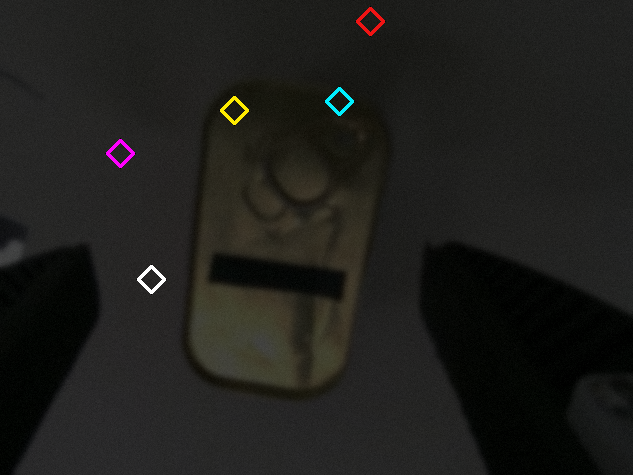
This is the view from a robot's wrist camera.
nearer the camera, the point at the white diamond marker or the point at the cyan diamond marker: the point at the cyan diamond marker
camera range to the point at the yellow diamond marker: 0.146 metres
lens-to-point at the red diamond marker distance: 0.177 metres
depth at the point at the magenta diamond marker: 0.188 metres
